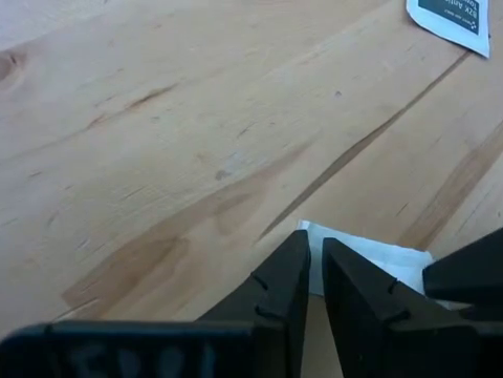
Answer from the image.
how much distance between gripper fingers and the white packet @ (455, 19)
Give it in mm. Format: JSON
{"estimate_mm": 139}
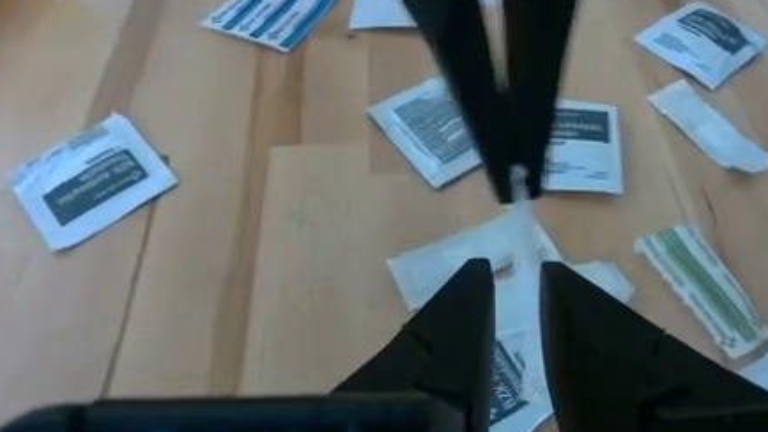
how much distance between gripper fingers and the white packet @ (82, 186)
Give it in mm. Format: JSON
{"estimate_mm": 212}
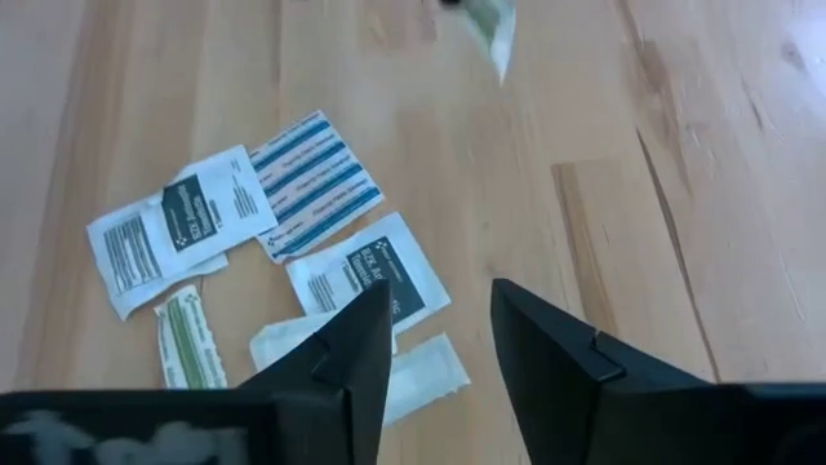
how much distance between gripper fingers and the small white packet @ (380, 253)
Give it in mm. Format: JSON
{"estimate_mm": 82}
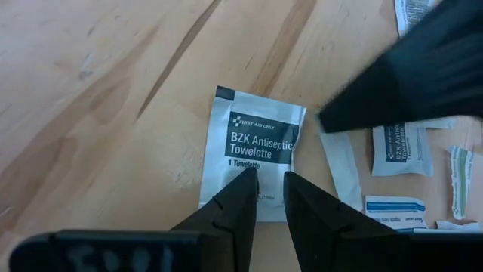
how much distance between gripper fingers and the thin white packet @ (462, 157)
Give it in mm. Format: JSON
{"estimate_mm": 194}
